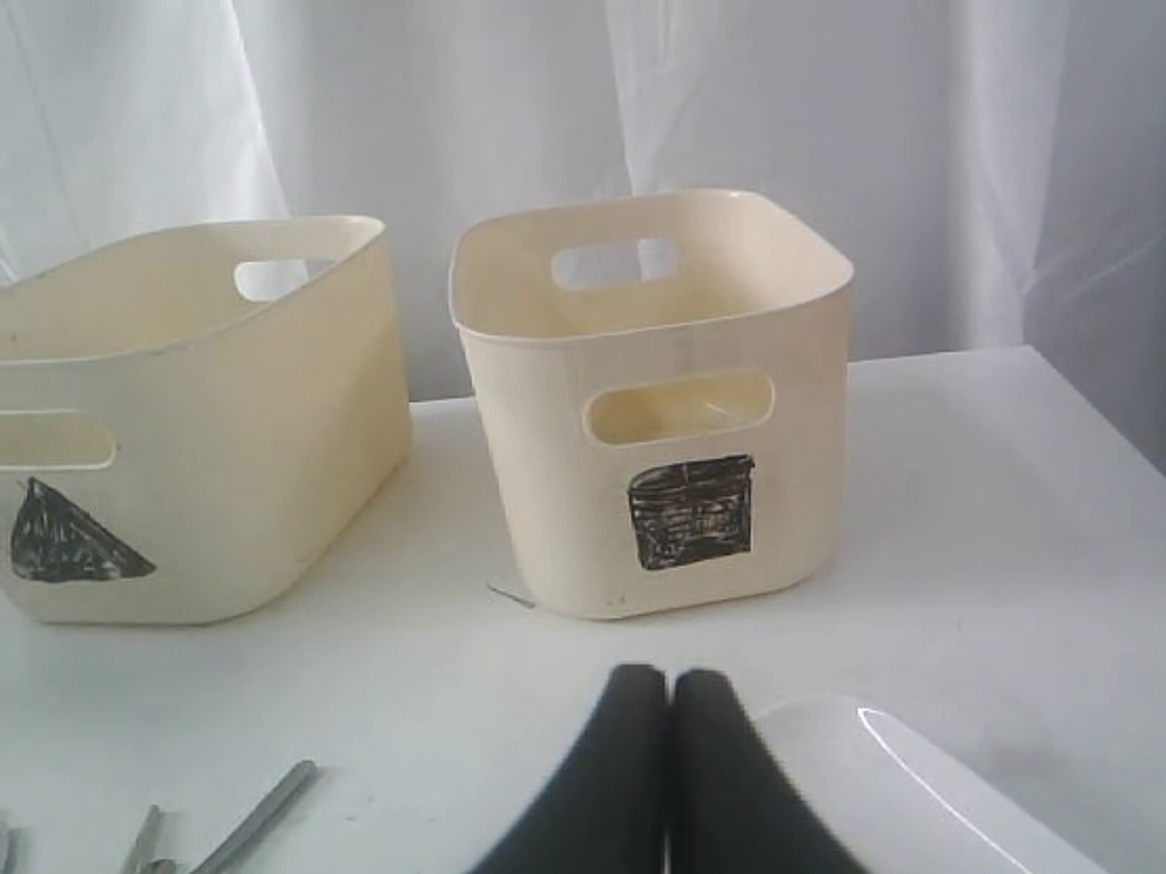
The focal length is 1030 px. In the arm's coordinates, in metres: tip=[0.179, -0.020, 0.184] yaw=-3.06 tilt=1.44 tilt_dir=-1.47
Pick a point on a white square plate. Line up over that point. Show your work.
White square plate: pixel (986, 841)
Where the gripper would land: below the picture
Gap right in the picture ≈ 0.081 m
Gap up in the picture ≈ 0.151 m
Picture right, in the arm's axes = (cos(yaw), sin(yaw)) = (cos(-3.06), sin(-3.06)) = (-0.997, -0.082)
Picture up, in the arm's axes = (-sin(yaw), cos(yaw)) = (0.082, -0.997)
Move = gap right * picture right + gap up * picture up = 0.081 * (-0.997, -0.082) + 0.151 * (0.082, -0.997) = (-0.068, -0.157) m
Goal = tip + move = (0.179, -0.020) + (-0.068, -0.157) = (0.111, -0.177) m
Distance to move = sqrt((-0.068)^2 + (-0.157)^2) = 0.171 m
Lined up to begin with (within 0.02 m)? 0.171 >= 0.02, so no
